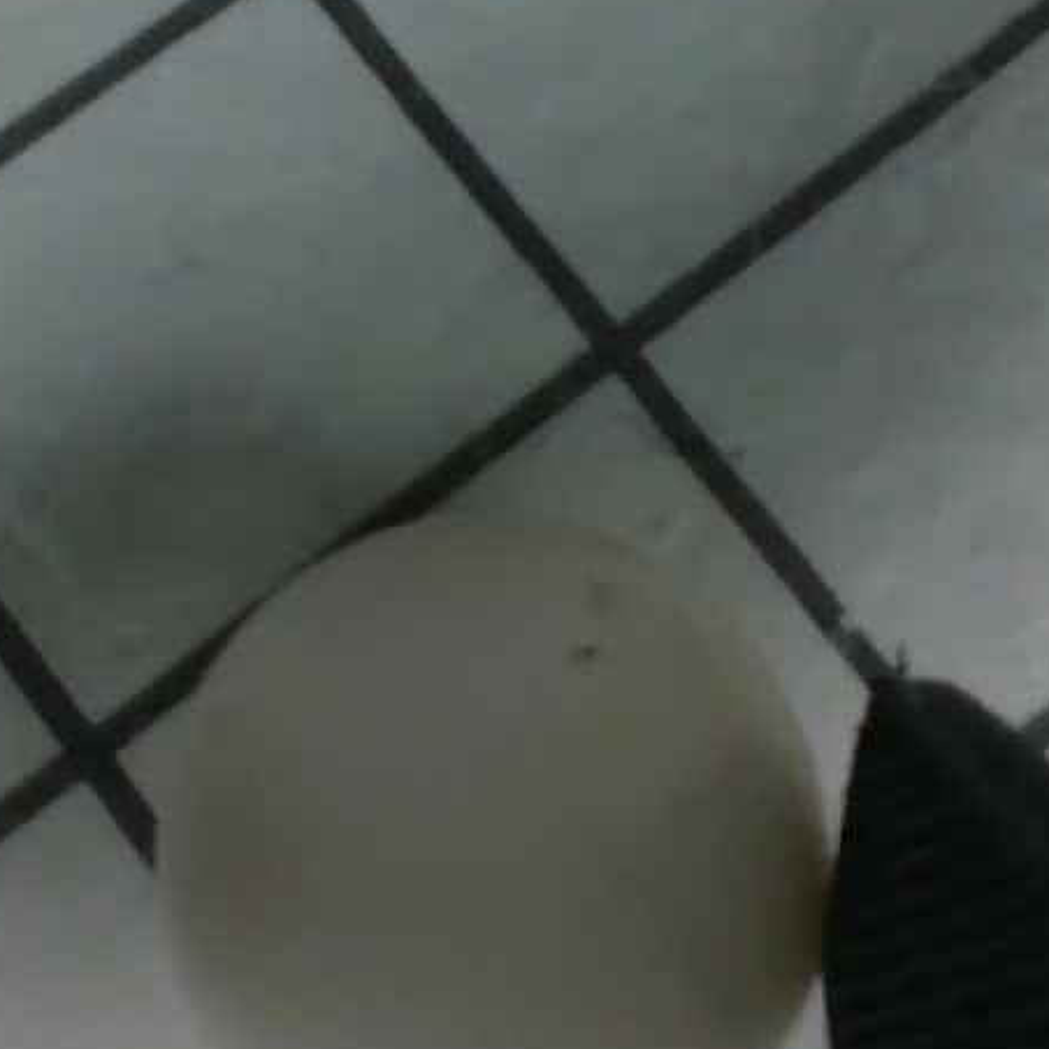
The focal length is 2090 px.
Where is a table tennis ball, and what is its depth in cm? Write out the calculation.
Pixel: (488, 799)
Opposite edges: (161, 819), (822, 819)
Size in the image = 822 - 161 = 661 px
True size ~ 3.9 cm
Distance from the camera = focal length * true size / size in the image = 2090 * 3.9 / 661 = 12.3 cm
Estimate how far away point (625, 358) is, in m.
0.155
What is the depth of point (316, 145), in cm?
15.8
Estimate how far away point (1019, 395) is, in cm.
15.5
